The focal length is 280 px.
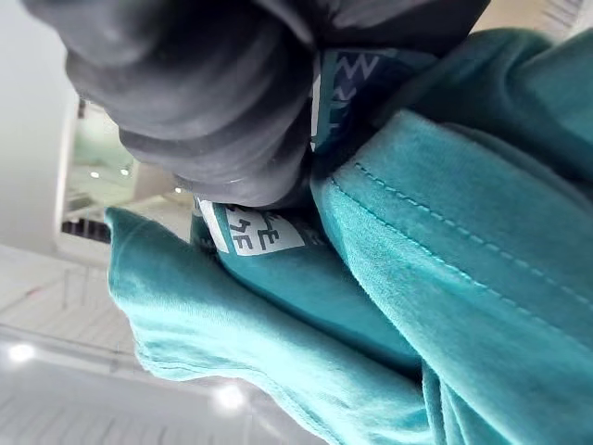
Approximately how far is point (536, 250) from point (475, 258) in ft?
0.04

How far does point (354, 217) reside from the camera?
0.220 ft

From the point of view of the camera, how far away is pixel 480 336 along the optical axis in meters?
0.07

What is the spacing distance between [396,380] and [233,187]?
0.239ft

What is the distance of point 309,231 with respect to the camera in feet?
0.26

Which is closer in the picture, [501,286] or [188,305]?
[501,286]

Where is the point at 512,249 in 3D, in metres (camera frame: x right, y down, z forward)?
(0.049, 0.004, 0.062)

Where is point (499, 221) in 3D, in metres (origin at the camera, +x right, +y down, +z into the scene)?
(0.046, -0.002, 0.062)

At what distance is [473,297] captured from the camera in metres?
0.07

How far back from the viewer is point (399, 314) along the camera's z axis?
0.07 meters

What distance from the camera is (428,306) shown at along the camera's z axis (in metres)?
0.07

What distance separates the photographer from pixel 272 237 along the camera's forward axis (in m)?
0.08

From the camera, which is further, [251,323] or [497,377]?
[251,323]

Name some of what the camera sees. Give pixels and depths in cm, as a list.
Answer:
- teal cloth (444,279): 6.9 cm

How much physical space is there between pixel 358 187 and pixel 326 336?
0.04 meters

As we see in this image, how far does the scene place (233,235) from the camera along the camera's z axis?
0.260 feet

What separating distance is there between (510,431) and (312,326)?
51 millimetres
